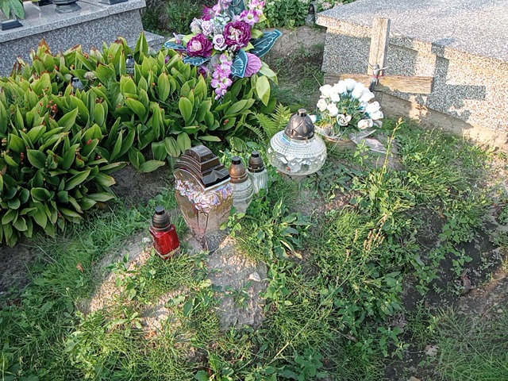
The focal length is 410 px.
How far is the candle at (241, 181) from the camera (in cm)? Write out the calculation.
Endpoints: (238, 156), (245, 213)
True size ≈ 20.9 cm
Size in pixels = √((245 - 238)² + (213 - 156)²) = 57 px
Distance = focal length · true size / size in pixels = 410 · 20.9 / 57 = 150.3 cm
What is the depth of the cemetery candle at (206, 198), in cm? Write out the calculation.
Endpoints: (195, 145), (211, 251)
True size ≈ 34.8 cm
Size in pixels = √((211 - 195)² + (251 - 145)²) = 107 px
Distance = focal length · true size / size in pixels = 410 · 34.8 / 107 = 133.3 cm
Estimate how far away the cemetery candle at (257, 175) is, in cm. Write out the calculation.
Endpoints: (253, 151), (264, 190)
True size ≈ 15.6 cm
Size in pixels = √((264 - 253)² + (190 - 151)²) = 41 px
Distance = focal length · true size / size in pixels = 410 · 15.6 / 41 = 156.0 cm
